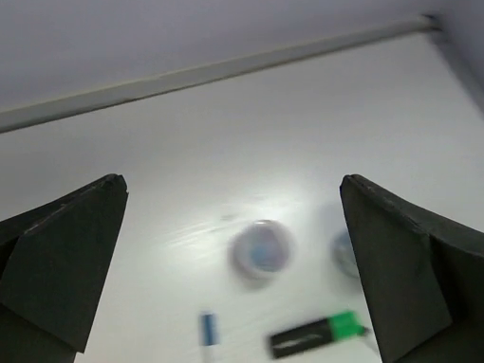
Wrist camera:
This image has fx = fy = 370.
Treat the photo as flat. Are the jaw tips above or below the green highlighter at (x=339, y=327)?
above

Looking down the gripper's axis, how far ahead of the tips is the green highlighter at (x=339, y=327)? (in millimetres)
~14 mm

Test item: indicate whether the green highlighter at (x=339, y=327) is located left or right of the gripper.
right

